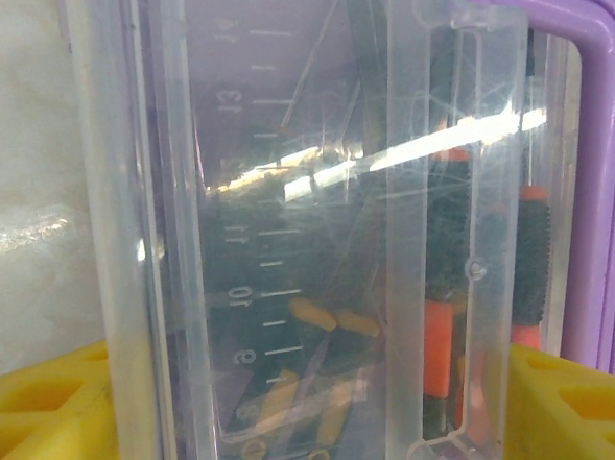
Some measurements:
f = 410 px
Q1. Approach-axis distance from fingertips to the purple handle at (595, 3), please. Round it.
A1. Estimated 0.03 m.

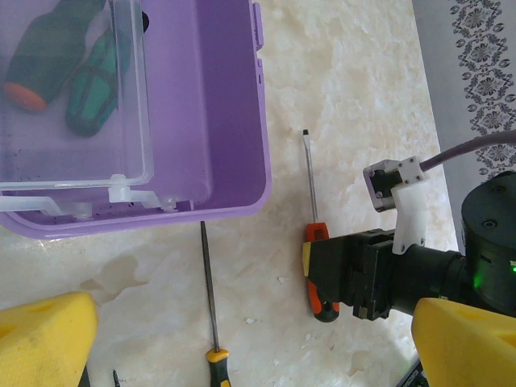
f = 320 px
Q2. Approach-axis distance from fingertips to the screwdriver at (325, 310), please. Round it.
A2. Estimated 0.17 m.

